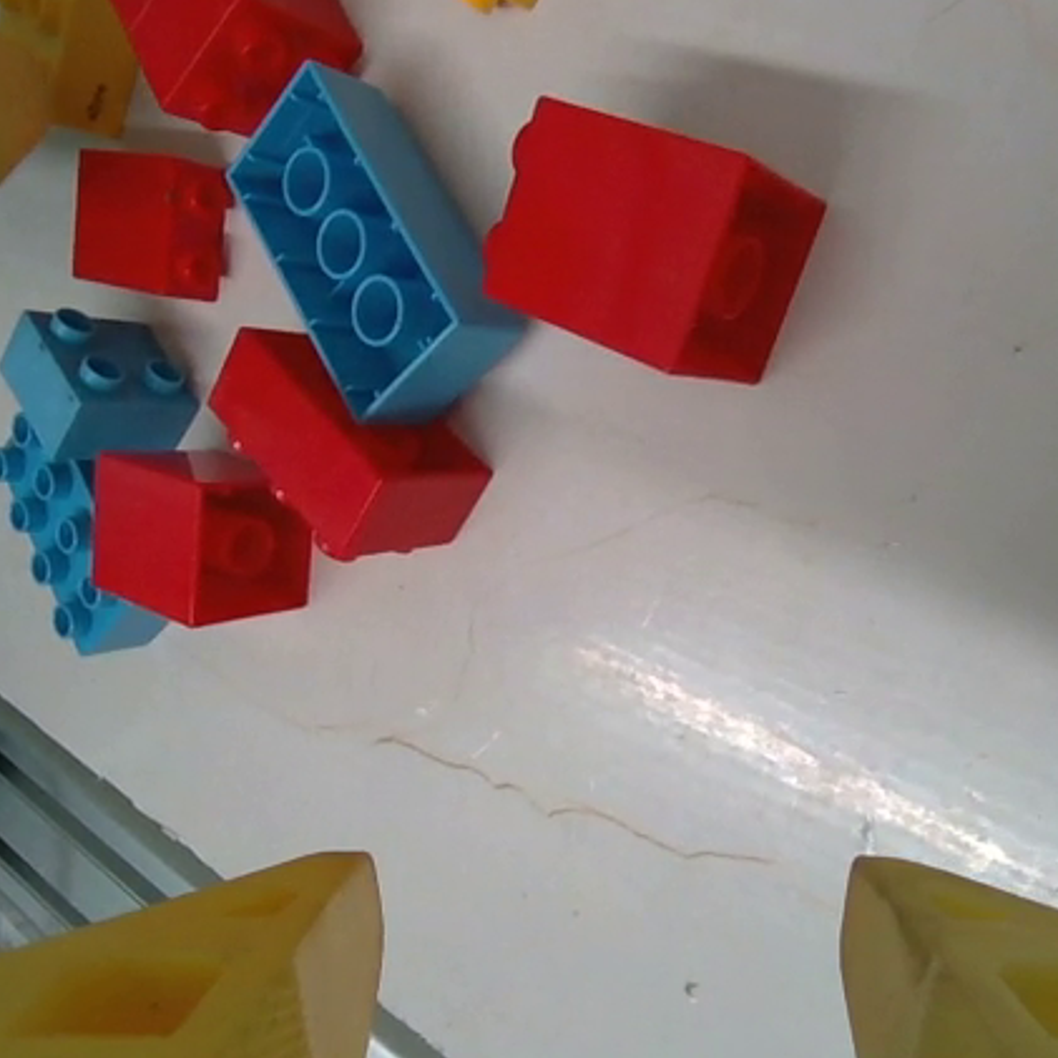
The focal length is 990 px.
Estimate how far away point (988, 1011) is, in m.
0.064
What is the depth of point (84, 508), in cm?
25.1
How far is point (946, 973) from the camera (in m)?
0.069
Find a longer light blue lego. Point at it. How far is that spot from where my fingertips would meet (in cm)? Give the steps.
Where the fingertips would meet: pixel (612, 903), depth ≈ 9.4 cm
Longer light blue lego: pixel (365, 234), depth ≈ 18.4 cm
Ahead = object depth - fingertip depth = 18.4 - 9.4 = 9.0 cm
Right of the fingertips ≈ -4.5 cm
Down from the fingertips ≈ -9.2 cm
Straight-line distance = √(ahead² + right² + down²) = √(9.0² + (-4.5)² + (-9.2)²) = 13.6 cm
